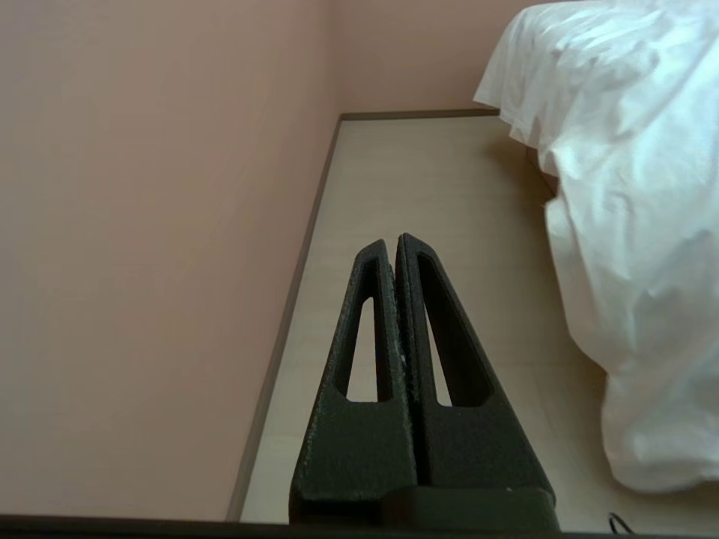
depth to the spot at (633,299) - 61 centimetres
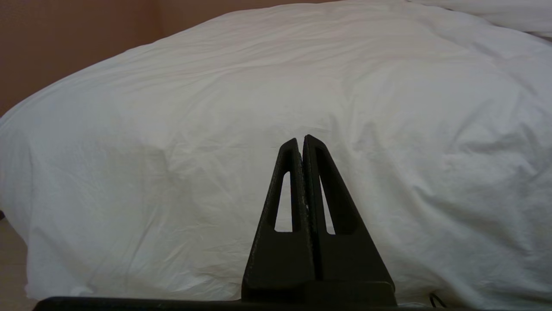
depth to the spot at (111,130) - 49 centimetres
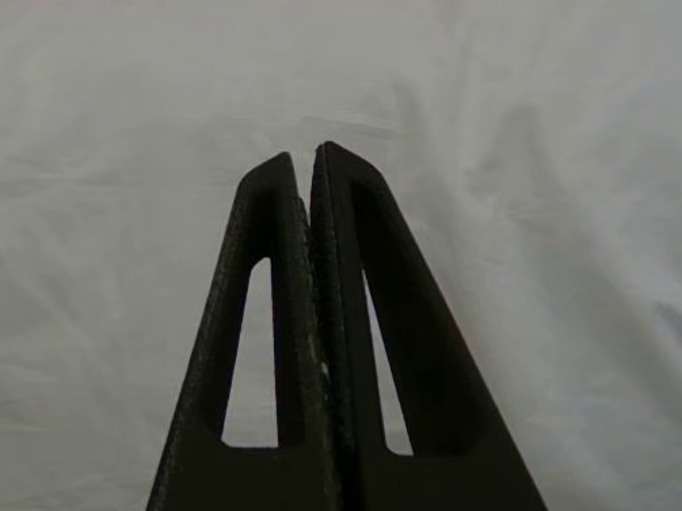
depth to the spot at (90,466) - 47 centimetres
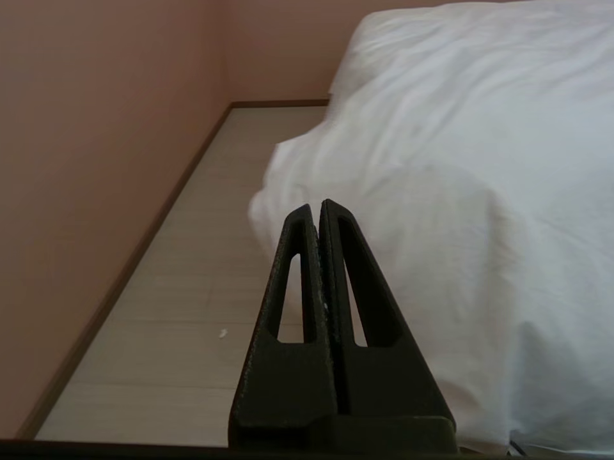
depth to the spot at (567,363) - 47 centimetres
